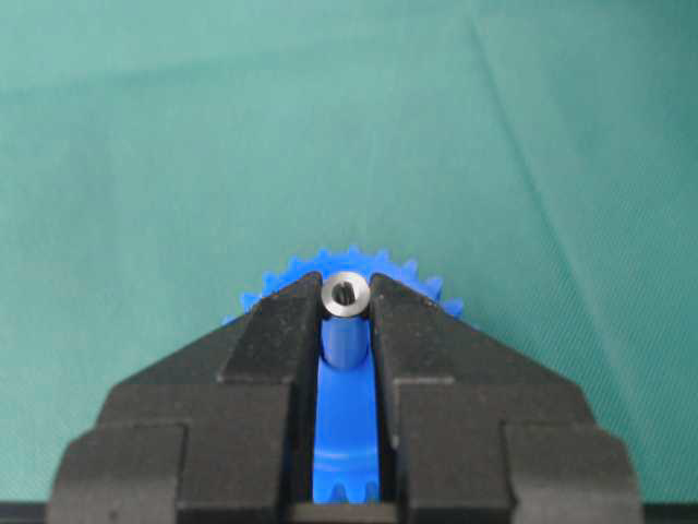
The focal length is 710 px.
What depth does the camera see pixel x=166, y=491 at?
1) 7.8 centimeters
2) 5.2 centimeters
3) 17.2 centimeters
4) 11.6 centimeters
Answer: 1
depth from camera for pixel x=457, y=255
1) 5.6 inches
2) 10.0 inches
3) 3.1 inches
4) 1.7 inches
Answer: 2
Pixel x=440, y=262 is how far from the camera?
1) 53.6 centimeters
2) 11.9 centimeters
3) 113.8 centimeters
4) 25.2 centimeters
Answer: 4
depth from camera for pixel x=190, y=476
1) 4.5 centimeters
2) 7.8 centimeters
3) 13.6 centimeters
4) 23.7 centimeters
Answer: 2
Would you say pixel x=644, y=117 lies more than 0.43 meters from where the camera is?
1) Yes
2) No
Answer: 2
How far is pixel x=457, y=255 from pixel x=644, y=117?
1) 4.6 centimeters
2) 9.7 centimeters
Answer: 2
